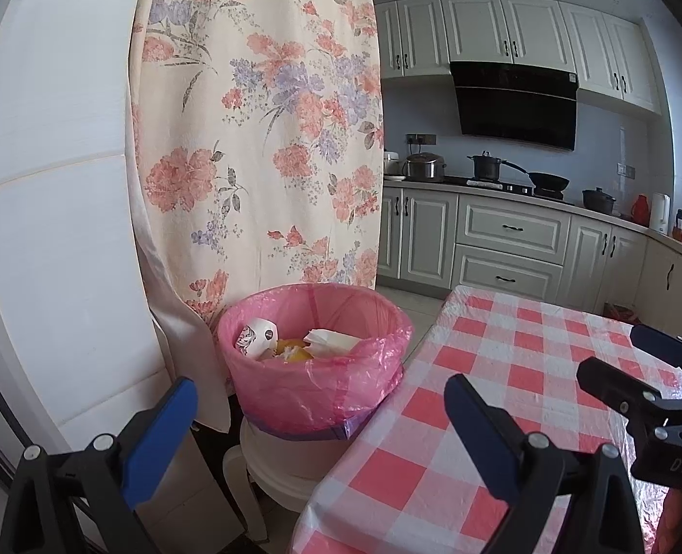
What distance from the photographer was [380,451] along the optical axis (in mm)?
264

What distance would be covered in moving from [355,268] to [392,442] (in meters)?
0.563

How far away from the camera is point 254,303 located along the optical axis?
0.443 meters

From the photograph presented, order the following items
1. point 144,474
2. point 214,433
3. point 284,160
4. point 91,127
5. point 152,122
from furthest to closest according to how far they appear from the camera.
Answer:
point 284,160 → point 214,433 → point 152,122 → point 91,127 → point 144,474

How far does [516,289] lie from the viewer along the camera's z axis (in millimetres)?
1670

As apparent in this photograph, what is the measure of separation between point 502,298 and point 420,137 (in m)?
2.057

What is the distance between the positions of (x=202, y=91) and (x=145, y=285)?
0.297 metres

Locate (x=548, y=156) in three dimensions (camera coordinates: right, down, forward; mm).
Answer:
(1521, -895, 1677)

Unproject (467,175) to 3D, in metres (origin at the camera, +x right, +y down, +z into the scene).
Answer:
(0.985, -0.789, 2.084)

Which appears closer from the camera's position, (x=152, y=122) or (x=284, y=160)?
(x=152, y=122)

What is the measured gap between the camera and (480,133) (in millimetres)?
1873

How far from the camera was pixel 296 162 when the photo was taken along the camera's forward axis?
55.0cm

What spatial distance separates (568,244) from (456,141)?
1.167 metres

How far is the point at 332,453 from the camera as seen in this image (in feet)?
1.050

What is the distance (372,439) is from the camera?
280 mm

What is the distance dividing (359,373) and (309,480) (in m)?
0.214

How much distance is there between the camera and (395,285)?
2.180 meters

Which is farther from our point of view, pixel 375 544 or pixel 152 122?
pixel 152 122

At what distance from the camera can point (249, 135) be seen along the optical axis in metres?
0.456

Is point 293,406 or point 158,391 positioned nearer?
point 293,406

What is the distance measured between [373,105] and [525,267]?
55.90 inches

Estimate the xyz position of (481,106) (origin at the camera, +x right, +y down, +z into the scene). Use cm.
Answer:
(101.3, -122.2, 171.4)

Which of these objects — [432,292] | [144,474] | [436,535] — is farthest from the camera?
[432,292]
